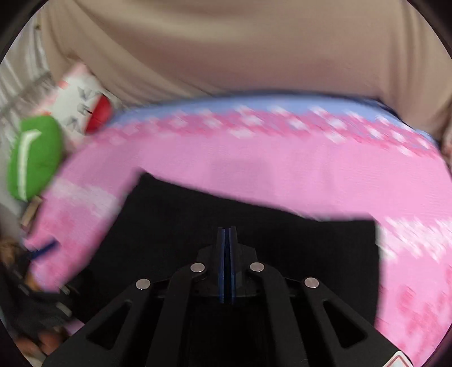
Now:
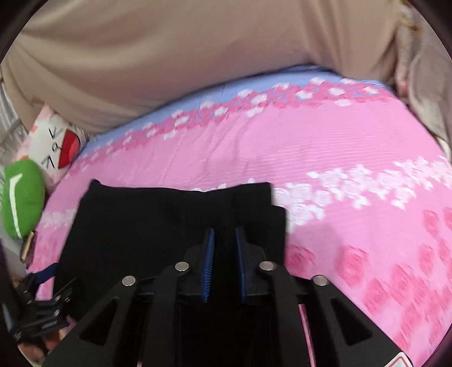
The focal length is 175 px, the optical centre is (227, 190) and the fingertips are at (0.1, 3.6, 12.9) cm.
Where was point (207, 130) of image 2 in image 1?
[287, 142]
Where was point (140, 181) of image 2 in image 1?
[207, 179]
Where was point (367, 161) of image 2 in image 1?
[420, 215]
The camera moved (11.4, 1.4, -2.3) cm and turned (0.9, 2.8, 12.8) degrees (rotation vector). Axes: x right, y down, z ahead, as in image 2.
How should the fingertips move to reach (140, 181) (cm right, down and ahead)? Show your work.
In image 1: (207, 179)
Lens distortion: too large to triangulate
Depth by eye ≈ 28.1 cm
Right of the camera ≈ -15.3 cm
Down from the camera ≈ -1.6 cm
Offset = (right, down, depth) - fingertips = (-15.3, -1.6, 28.1) - (0.1, 3.6, 12.9) = (-15.4, -5.2, 15.2) cm
Would the fingertips close on that exact spot? no
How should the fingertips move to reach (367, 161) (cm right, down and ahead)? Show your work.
In image 1: (420, 215)
Lens distortion: too large to triangulate
Depth by eye ≈ 17.4 cm
Right of the camera ≈ 18.5 cm
Down from the camera ≈ -3.8 cm
Offset = (right, down, depth) - fingertips = (18.5, -3.8, 17.4) - (0.1, 3.6, 12.9) = (18.4, -7.4, 4.5) cm
Would the fingertips close on that exact spot? no
